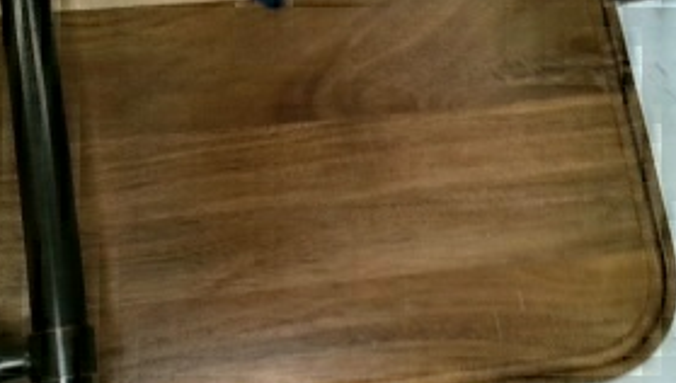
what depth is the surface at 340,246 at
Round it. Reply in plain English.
The surface at 340,246 is at a depth of 39 cm.
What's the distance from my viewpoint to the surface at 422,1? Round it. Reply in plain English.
Looking through the camera, the surface at 422,1 is about 42 cm away.
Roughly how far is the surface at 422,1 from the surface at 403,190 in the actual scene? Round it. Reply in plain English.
The distance of the surface at 422,1 from the surface at 403,190 is about 11 cm.
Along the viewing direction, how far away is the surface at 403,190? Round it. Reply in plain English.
The distance between the lens and the surface at 403,190 is 40 cm.
